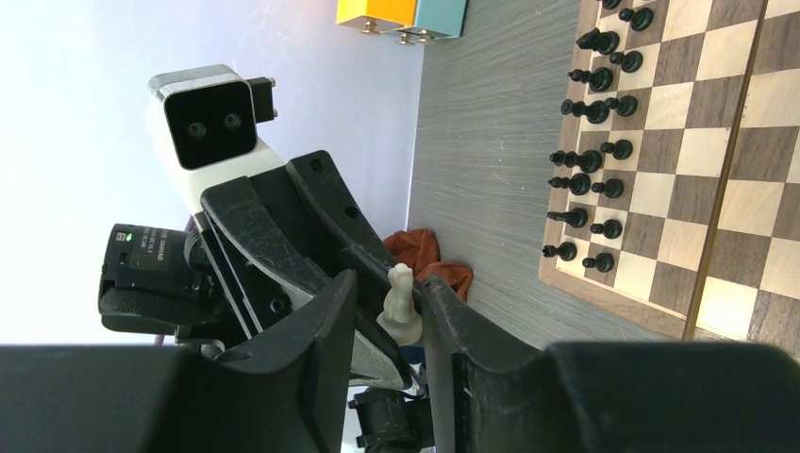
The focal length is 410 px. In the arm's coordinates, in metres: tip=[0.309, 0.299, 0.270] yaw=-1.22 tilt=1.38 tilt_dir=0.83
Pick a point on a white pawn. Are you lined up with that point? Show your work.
White pawn: at (398, 318)
Going straight down, the gripper lands at: (746, 288)
Gap right in the image ≈ 0.005 m (measured in the arm's xy plane; from this camera angle, the point appears left of the landing spot)
Gap up in the image ≈ -0.013 m
Image right, in the arm's axes = (cos(yaw), sin(yaw)) = (cos(-1.22), sin(-1.22)) = (0.344, -0.939)
Image up, in the arm's axes = (-sin(yaw), cos(yaw)) = (0.939, 0.344)
Move = gap right * image right + gap up * image up = 0.005 * (0.344, -0.939) + (-0.013) * (0.939, 0.344) = (-0.010, -0.009) m
New position = tip + move = (0.309, 0.299) + (-0.010, -0.009) = (0.299, 0.290) m
Distance to move = sqrt((-0.010)^2 + (-0.009)^2) = 0.013 m
Lined up (within 0.02 m)? 0.013 < 0.02, so yes
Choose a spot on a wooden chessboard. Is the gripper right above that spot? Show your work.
Wooden chessboard: at (701, 282)
Going straight down, the gripper lands at: (746, 288)
Gap right in the image ≈ -0.024 m
Gap up in the image ≈ 0.005 m
Image right, in the arm's axes = (cos(yaw), sin(yaw)) = (cos(-1.22), sin(-1.22)) = (0.344, -0.939)
Image up, in the arm's axes = (-sin(yaw), cos(yaw)) = (0.939, 0.344)
Move = gap right * image right + gap up * image up = -0.024 * (0.344, -0.939) + 0.005 * (0.939, 0.344) = (-0.004, 0.024) m
New position = tip + move = (0.309, 0.299) + (-0.004, 0.024) = (0.305, 0.323) m
Distance to move = sqrt((-0.004)^2 + 0.024^2) = 0.024 m
Lined up (within 0.02 m)? 0.024 >= 0.02, so no
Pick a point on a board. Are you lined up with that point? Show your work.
Board: at (695, 44)
Going straight down, the gripper lands at: (746, 288)
Gap right in the image ≈ -0.003 m
Gap up in the image ≈ 0.160 m
Image right, in the arm's axes = (cos(yaw), sin(yaw)) = (cos(-1.22), sin(-1.22)) = (0.344, -0.939)
Image up, in the arm's axes = (-sin(yaw), cos(yaw)) = (0.939, 0.344)
Move = gap right * image right + gap up * image up = -0.003 * (0.344, -0.939) + 0.160 * (0.939, 0.344) = (0.149, 0.058) m
New position = tip + move = (0.309, 0.299) + (0.149, 0.058) = (0.458, 0.357) m
Distance to move = sqrt(0.149^2 + 0.058^2) = 0.160 m
Lined up (within 0.02 m)? 0.160 >= 0.02, so no
